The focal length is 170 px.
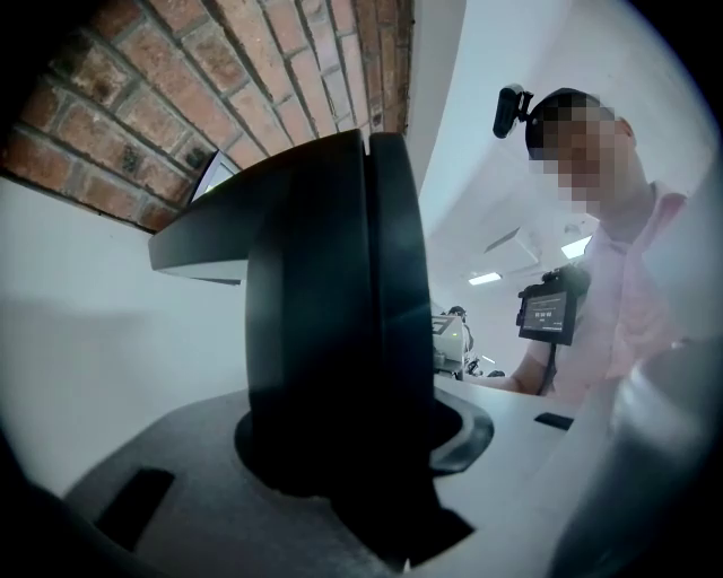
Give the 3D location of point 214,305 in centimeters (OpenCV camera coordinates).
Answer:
(-24.1, 3.0, 22.6)

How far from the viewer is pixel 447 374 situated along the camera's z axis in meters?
0.171

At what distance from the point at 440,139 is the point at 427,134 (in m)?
0.043

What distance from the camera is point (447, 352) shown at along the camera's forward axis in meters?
0.187

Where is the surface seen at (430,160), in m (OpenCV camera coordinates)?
(0.243, -0.445, 0.495)

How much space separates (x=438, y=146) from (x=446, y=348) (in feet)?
1.969

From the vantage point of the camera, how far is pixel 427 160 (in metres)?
0.504

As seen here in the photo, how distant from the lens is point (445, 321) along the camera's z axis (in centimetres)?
22.9

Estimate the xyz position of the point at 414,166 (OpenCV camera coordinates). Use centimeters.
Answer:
(20.9, -48.4, 58.4)

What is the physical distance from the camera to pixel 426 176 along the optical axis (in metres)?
0.587

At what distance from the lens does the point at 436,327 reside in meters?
0.217

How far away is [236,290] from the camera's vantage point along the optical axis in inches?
11.68

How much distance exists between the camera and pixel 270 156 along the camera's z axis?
0.264 metres

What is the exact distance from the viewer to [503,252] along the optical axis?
2.295 meters
